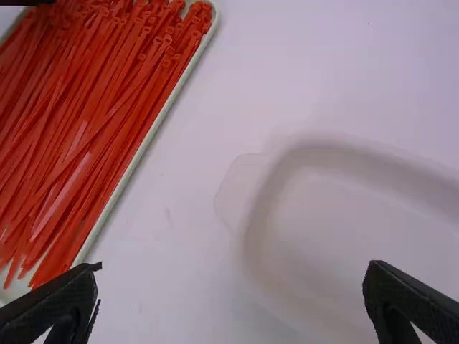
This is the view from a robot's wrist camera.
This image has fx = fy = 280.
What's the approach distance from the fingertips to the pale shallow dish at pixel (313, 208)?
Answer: 13.9 centimeters
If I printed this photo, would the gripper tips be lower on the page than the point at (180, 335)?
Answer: no
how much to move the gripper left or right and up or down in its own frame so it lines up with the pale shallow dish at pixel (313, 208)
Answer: 7.1 centimeters right, then 6.1 centimeters down
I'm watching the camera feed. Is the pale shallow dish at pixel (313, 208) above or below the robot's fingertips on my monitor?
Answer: above
